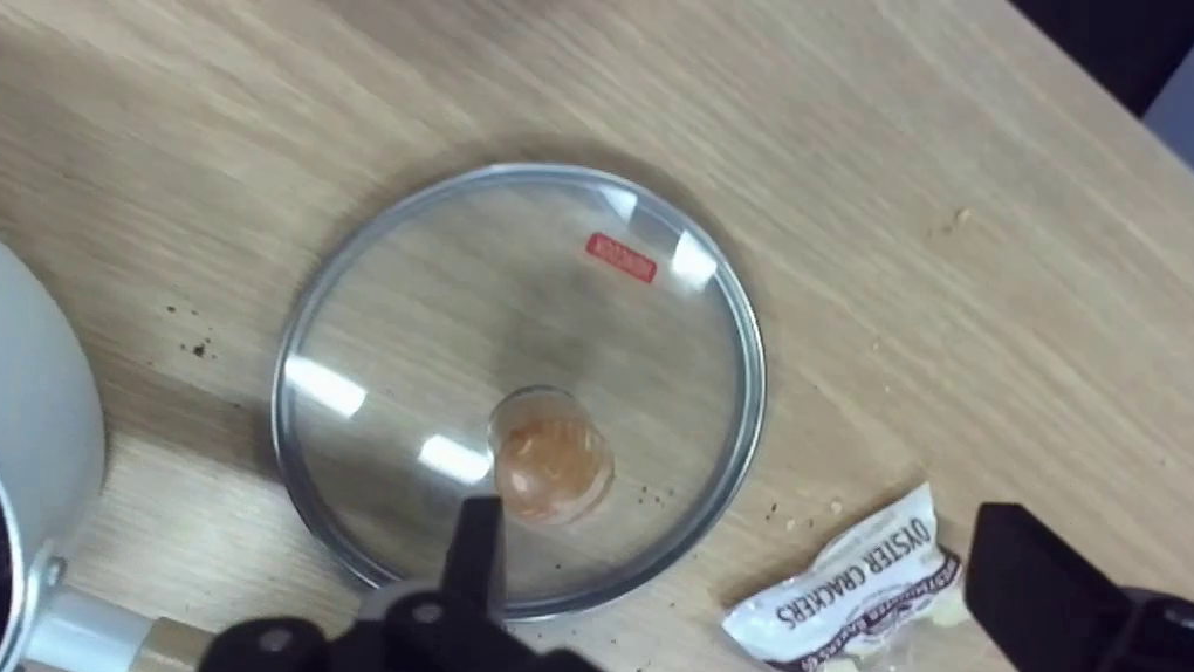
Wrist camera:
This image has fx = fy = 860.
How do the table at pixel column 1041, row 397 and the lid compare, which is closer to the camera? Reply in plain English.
The closer one is the lid.
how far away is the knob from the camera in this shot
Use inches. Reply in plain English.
Somewhere near 9.8 inches.
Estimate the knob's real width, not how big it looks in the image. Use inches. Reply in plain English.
1.4 inches
